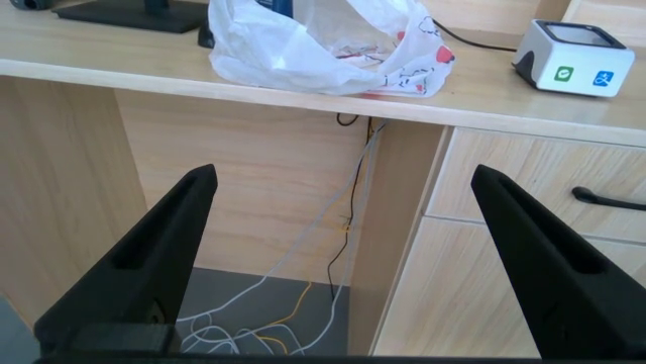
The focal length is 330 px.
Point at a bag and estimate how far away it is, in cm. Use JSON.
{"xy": [355, 46], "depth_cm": 49.6}
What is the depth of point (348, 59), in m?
0.441
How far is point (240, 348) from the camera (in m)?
1.074
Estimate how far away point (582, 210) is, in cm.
41.0
